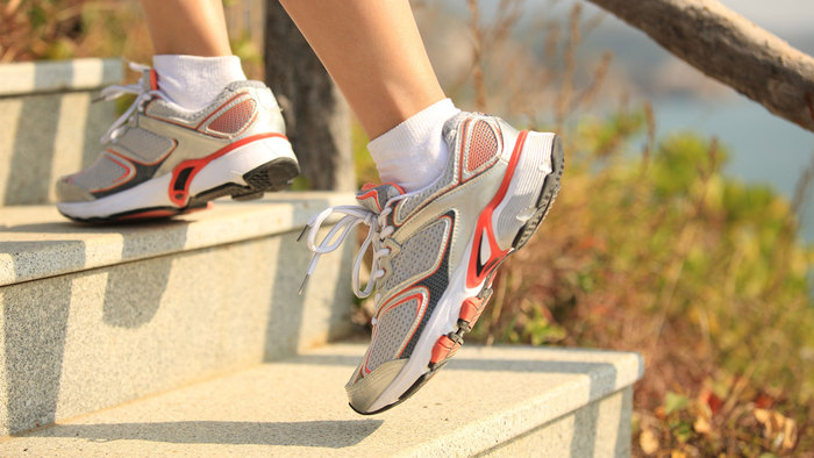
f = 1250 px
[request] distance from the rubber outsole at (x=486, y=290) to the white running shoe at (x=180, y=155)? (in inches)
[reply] 13.3 in
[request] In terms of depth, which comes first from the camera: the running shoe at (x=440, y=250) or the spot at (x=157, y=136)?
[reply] the running shoe at (x=440, y=250)
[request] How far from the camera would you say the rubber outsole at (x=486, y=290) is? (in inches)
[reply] 42.0 in
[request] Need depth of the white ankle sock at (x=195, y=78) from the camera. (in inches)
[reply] 47.7 in
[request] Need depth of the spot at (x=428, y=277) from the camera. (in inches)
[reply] 41.3 in
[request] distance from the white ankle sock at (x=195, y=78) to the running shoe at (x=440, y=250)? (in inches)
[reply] 12.8 in
